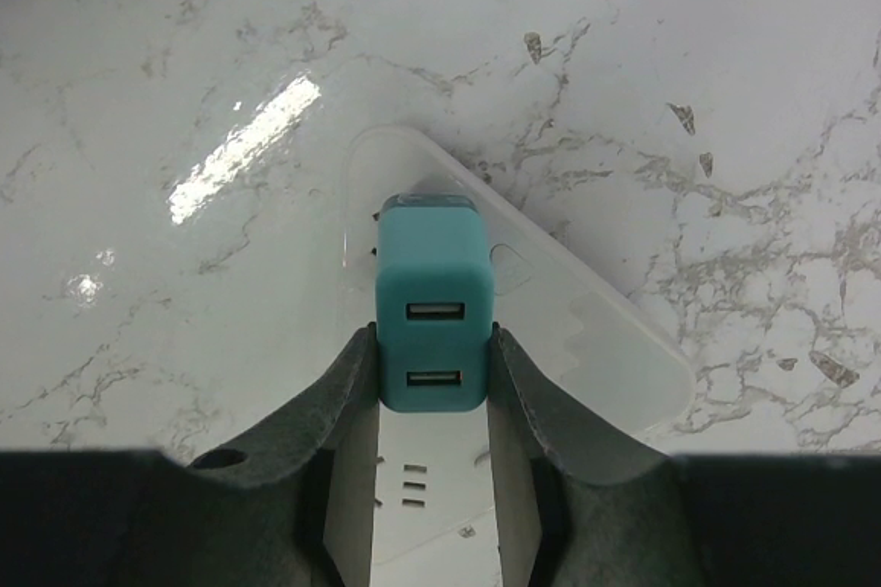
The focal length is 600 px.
<question>How wide is the teal plug from the gripper's point of view?</question>
<answer>1.0 inches</answer>
<question>Whats the length of the teal plug</question>
<answer>2.2 inches</answer>
<question>Guess how far the teal plug is from the lens.</question>
<answer>5.1 inches</answer>
<question>Estimate the camera's range to the white power strip.</question>
<answer>8.5 inches</answer>
